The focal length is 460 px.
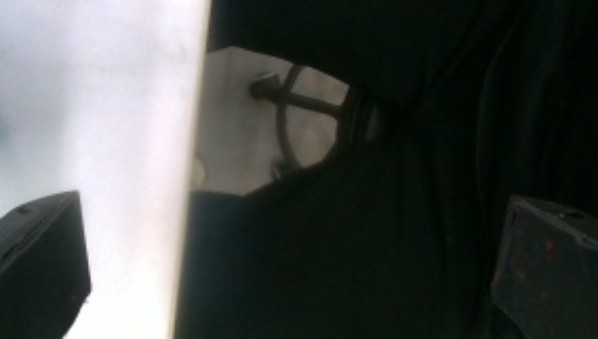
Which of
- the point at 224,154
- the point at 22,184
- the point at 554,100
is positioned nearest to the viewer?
the point at 22,184

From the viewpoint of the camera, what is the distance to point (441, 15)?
365 millimetres

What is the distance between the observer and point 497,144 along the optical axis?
0.37m

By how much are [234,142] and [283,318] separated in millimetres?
504

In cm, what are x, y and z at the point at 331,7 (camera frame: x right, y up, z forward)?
(2.3, 12.0, 34.6)

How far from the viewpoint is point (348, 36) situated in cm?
35.9

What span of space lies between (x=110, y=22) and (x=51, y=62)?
35mm

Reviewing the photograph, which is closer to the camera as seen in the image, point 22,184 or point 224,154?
point 22,184

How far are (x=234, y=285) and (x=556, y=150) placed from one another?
0.26m

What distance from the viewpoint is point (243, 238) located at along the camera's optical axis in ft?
1.19

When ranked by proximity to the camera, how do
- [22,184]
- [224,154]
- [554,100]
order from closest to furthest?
[22,184], [554,100], [224,154]

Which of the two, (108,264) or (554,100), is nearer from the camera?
(108,264)

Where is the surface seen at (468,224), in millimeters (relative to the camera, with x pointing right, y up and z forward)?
(132, -44, 378)

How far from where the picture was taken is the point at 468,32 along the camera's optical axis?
0.37m

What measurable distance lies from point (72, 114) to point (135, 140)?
0.03 m

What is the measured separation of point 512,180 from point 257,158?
0.55 m

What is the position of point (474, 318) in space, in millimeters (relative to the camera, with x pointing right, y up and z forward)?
(144, -124, 393)

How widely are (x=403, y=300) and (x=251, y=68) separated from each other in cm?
55.9

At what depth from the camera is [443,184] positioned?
0.38 m

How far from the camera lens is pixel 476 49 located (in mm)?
369

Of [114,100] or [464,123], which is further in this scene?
[464,123]

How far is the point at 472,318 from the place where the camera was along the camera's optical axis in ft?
1.29

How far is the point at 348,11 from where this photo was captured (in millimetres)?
349
